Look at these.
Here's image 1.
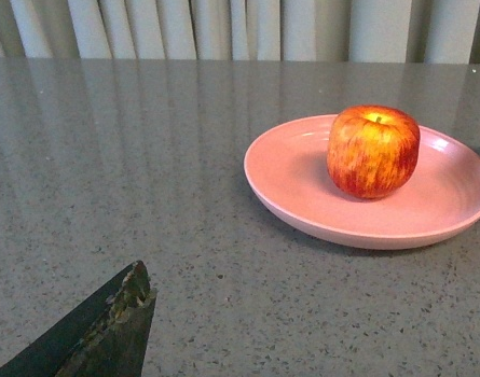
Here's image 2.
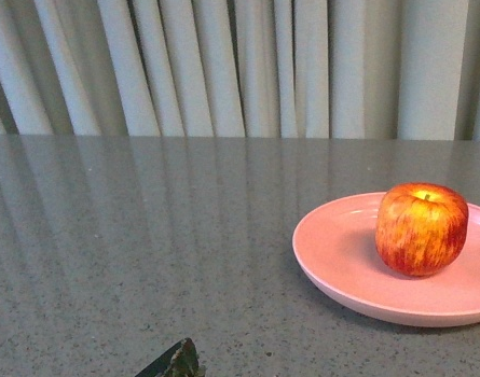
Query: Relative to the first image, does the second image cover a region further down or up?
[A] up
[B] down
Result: A
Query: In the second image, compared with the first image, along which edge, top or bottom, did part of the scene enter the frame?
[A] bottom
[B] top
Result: B
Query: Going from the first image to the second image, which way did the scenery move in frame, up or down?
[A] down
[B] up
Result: A
